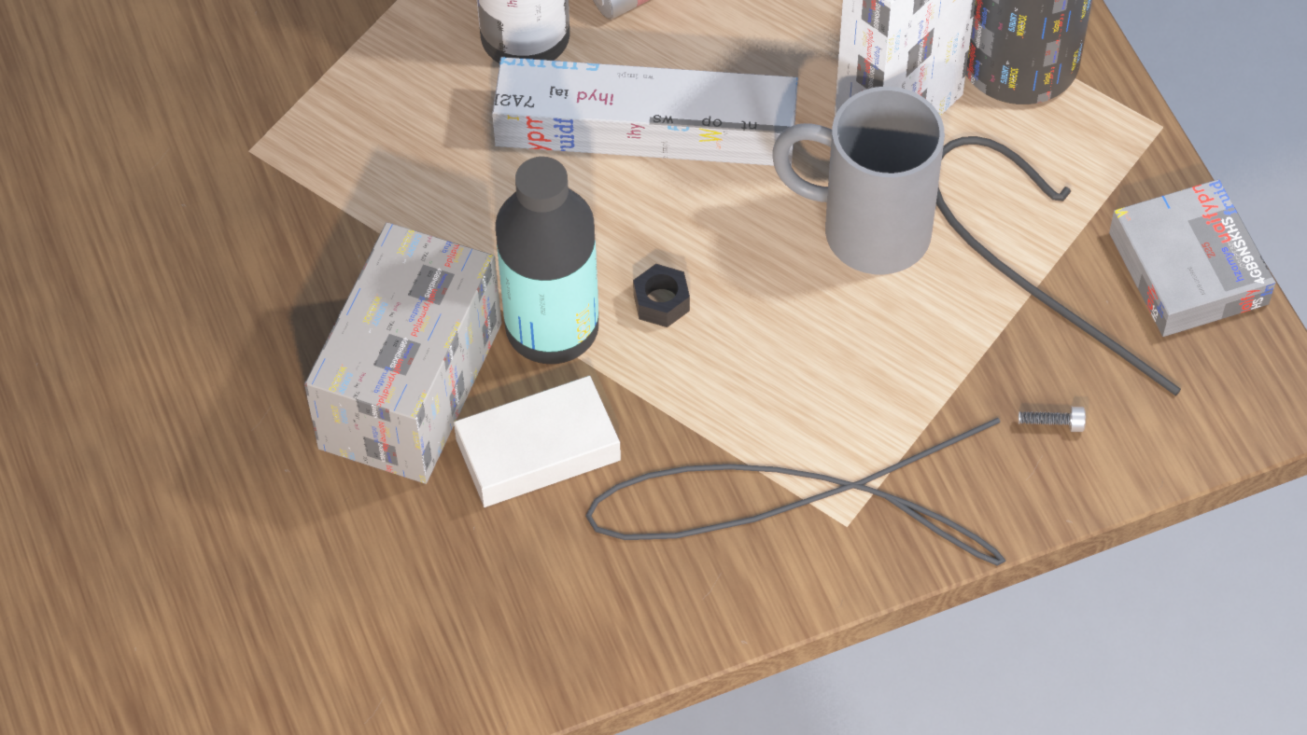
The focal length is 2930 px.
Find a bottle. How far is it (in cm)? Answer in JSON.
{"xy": [547, 265], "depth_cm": 169.3}
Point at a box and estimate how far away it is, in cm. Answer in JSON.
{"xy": [404, 353], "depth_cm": 170.1}
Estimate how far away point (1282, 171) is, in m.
2.934
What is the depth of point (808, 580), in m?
1.708
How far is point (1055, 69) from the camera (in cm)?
185.2
